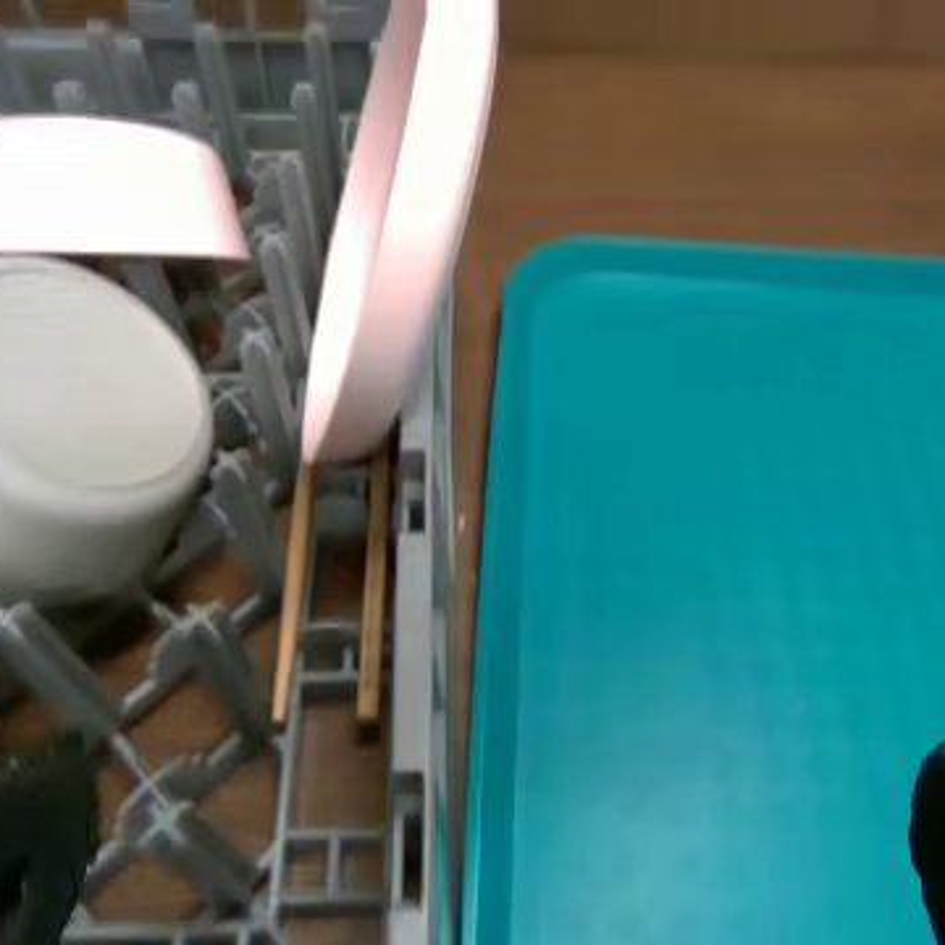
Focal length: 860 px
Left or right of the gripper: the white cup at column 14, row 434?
From the hand's current position, the white cup at column 14, row 434 is to the left.
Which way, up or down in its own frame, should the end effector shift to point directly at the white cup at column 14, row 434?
For pointing at the white cup at column 14, row 434, the required vertical shift in the gripper's frame is down.
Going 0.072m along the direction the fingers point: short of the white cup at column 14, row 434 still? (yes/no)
yes
